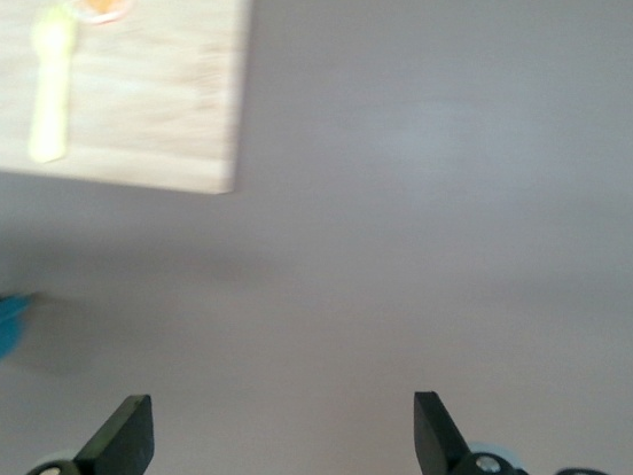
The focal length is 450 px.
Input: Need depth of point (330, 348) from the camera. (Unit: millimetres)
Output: around 544 mm
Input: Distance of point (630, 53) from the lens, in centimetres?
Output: around 50.3 cm
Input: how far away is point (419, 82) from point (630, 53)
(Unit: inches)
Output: around 9.7 in
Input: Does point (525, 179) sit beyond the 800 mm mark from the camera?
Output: nope
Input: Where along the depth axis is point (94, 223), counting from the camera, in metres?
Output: around 0.496 m
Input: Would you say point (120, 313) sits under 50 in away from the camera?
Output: yep
